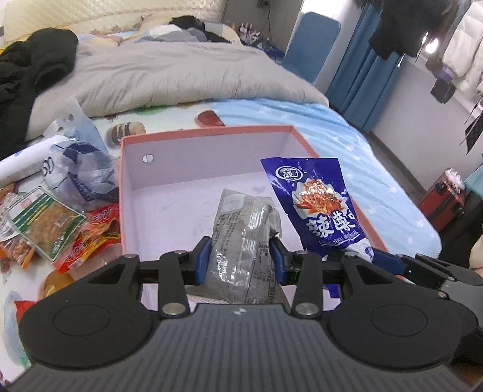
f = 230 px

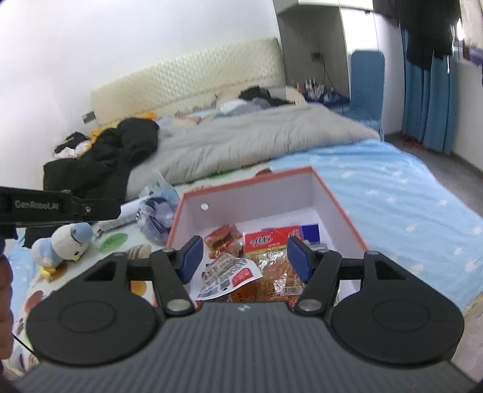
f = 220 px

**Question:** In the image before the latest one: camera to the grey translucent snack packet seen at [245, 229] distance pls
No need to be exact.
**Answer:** ~138 mm

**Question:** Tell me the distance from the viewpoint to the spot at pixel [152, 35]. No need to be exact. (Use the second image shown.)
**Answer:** ~1555 mm

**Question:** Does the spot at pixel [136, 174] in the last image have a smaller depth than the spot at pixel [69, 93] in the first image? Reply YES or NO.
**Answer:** NO

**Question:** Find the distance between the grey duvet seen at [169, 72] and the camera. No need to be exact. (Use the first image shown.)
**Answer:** ~577 mm

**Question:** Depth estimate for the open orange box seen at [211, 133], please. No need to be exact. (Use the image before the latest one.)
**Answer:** ~353 mm

